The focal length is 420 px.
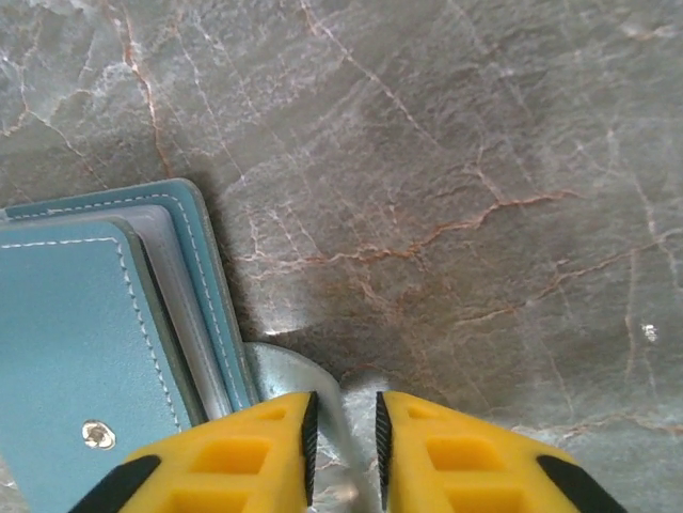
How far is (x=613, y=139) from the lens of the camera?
70 mm

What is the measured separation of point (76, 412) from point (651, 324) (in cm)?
12.6

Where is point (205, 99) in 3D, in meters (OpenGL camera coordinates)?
(-0.029, 0.031, -0.085)

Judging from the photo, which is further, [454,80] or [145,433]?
[145,433]

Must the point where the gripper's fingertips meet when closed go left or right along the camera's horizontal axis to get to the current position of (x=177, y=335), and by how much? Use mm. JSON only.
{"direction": "left", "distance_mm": 36}

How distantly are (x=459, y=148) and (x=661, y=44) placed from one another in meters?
0.03

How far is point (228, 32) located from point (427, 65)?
3.8cm

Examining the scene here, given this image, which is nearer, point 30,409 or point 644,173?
point 644,173

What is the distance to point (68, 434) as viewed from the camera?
103 mm

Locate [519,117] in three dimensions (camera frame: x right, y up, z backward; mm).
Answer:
(30, 24, -72)

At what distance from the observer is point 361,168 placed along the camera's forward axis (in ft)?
0.27

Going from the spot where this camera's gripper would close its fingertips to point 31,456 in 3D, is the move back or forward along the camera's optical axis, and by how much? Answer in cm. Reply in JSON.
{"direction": "forward", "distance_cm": 1.8}

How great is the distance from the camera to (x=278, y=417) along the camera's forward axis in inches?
3.07

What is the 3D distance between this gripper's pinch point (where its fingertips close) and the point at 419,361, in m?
0.02

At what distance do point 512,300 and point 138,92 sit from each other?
3.52 inches

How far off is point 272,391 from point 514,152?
7.5 cm

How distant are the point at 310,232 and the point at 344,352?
0.03 metres

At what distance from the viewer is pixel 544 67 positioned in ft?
0.23

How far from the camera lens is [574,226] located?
76mm

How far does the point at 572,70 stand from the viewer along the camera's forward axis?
0.222 ft

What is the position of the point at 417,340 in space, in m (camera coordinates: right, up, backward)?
(0.016, -0.019, -0.092)

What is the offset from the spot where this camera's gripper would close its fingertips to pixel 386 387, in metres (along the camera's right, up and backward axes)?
(0.009, 0.004, -0.005)

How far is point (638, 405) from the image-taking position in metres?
0.08

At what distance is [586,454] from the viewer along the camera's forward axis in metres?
0.09
